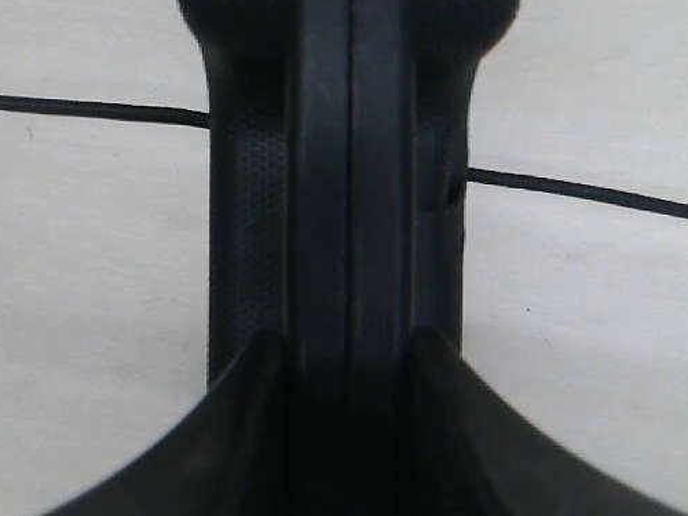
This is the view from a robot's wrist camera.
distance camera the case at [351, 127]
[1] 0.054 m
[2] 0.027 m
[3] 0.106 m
[3]
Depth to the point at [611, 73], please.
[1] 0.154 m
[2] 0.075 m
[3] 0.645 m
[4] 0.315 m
[4]
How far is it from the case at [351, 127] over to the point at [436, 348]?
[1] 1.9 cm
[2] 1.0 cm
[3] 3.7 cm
[3]
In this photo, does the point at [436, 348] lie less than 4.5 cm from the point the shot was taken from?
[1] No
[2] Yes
[1]
